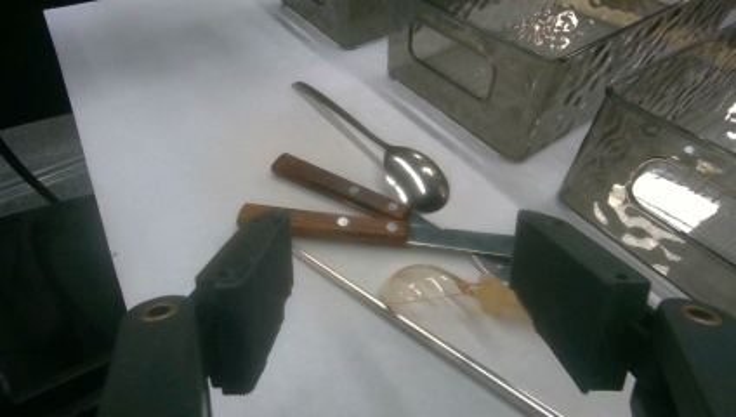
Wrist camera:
Determine whether the spot at pixel column 613, row 266 is located at a distance greater than 5 centimeters from the camera.
(A) Yes
(B) No
(A)
Determine whether the spot at pixel column 233, row 341 is located at a distance greater than 10 centimeters from the camera.
(A) Yes
(B) No
(B)
Determine whether the spot at pixel column 276, row 348 is located at a distance greater than 24 centimeters from the camera.
(A) Yes
(B) No
(B)
Determine whether the spot at pixel column 563, row 28 is located at a distance greater than 90 centimeters from the camera.
(A) Yes
(B) No
(B)
Determine whether the spot at pixel column 683, row 178 is located at a distance greater than 7 centimeters from the camera.
(A) Yes
(B) No
(A)
Determine whether the spot at pixel column 341, row 51 is located at a distance greater than 56 centimeters from the camera.
(A) No
(B) Yes
(A)
is the spot at pixel column 292, row 197 further away than 30 centimeters from cam
(A) Yes
(B) No
(B)
